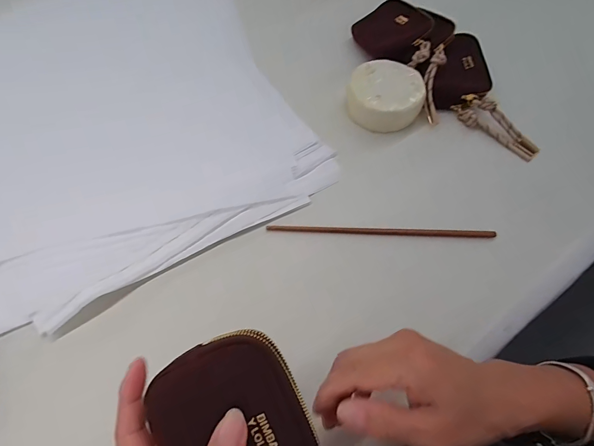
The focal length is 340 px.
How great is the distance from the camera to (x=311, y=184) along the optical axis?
40.4cm

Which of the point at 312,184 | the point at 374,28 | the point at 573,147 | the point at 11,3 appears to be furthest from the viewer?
the point at 11,3

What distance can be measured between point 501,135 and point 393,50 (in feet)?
0.599

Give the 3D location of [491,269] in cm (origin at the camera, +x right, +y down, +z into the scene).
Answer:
(21.0, 5.0, 37.2)

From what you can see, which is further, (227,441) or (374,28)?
(374,28)

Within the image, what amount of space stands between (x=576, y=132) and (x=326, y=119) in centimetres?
41.1

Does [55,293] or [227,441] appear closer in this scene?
[227,441]

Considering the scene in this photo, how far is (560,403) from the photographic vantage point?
0.227 metres

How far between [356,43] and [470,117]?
203mm

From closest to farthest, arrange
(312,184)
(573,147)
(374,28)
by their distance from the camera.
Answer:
(312,184), (374,28), (573,147)

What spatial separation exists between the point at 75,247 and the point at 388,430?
0.318 m

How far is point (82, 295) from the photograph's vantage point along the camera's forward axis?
329mm

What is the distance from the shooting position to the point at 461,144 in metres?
0.442

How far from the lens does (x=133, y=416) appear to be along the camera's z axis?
205 mm

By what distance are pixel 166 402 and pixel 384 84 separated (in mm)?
408

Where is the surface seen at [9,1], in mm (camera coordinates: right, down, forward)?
(-521, -401, 623)

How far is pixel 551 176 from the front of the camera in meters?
0.648

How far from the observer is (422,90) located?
42.6 cm

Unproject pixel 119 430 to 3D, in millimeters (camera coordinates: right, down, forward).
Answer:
(-104, 122, 201)

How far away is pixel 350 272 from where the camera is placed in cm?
40.2

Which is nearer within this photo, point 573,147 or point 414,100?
point 414,100

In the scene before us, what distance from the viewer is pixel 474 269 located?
1.226ft

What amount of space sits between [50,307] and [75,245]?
6.1cm
